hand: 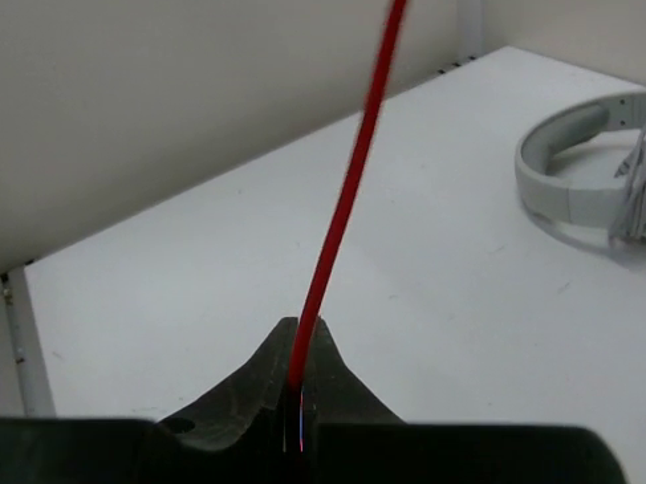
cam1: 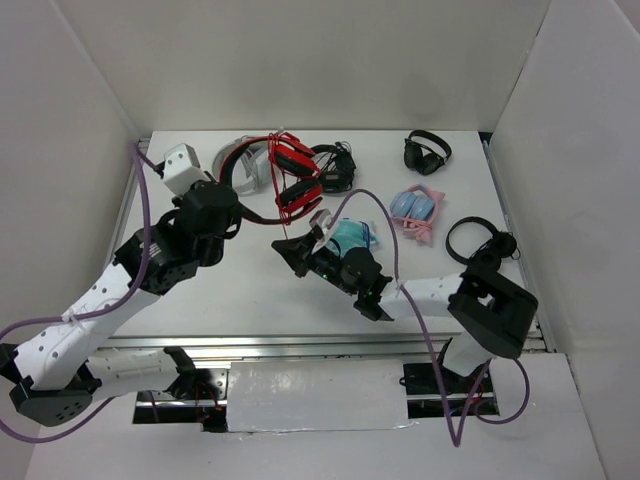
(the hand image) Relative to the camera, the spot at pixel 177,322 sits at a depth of 17.6 inches.
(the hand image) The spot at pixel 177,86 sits 23.9 inches from the camera.
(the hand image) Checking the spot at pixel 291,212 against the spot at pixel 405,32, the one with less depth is the spot at pixel 291,212.
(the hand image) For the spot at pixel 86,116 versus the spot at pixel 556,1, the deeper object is the spot at pixel 556,1.
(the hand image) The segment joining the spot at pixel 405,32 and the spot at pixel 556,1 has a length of 7.6 inches.
